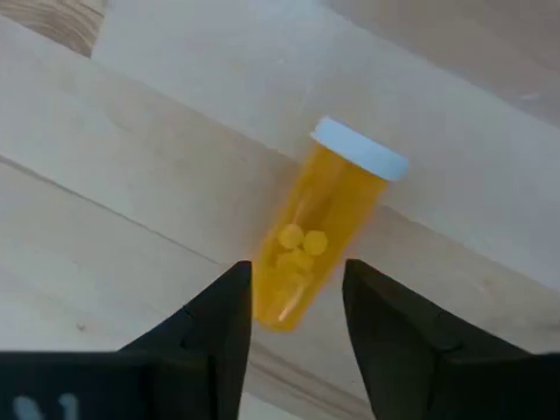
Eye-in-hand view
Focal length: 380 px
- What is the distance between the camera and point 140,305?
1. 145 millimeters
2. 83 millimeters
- 1
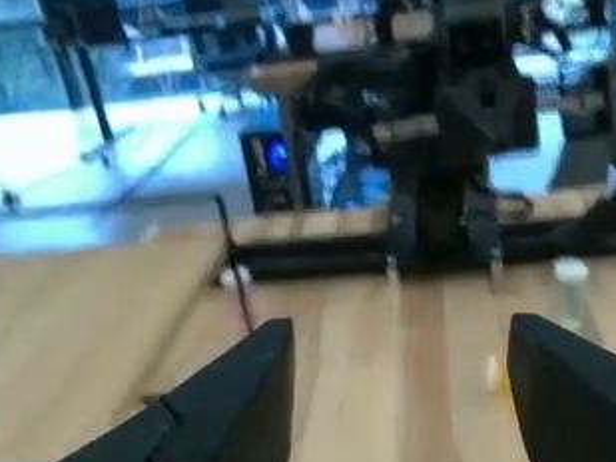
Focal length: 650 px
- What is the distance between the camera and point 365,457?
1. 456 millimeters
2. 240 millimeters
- 1
